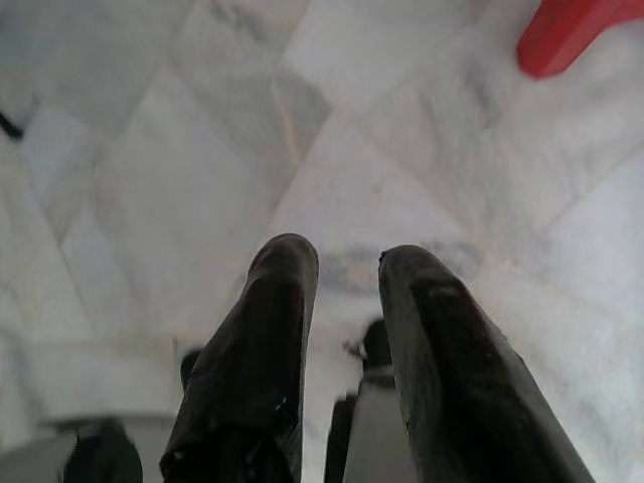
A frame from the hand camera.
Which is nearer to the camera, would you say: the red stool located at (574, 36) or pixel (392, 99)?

Comparing how far the red stool located at (574, 36) and pixel (392, 99) are from the camera, the nearer is the red stool located at (574, 36).

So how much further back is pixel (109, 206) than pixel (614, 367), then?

From the viewpoint, pixel (109, 206) is farther than pixel (614, 367) by approximately 6 inches.

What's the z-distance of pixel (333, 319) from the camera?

In this image, the depth of pixel (333, 319) is roughly 25 inches.

